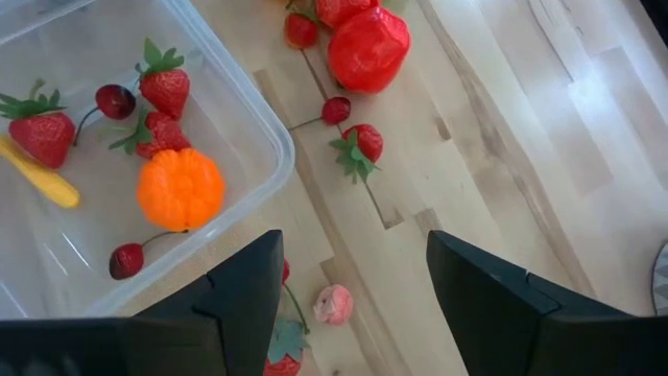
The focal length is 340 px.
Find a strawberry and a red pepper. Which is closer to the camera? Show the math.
Strawberry: pixel (40, 130), depth: about 20.6 cm
Red pepper: pixel (370, 43), depth: about 23.4 cm
Compare the depths: 20.6 < 23.4
Closer to the camera: strawberry
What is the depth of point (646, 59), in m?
0.34
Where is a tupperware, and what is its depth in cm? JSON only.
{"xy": [70, 41], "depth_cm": 24.7}
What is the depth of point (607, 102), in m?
0.32
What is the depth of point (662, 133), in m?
0.33
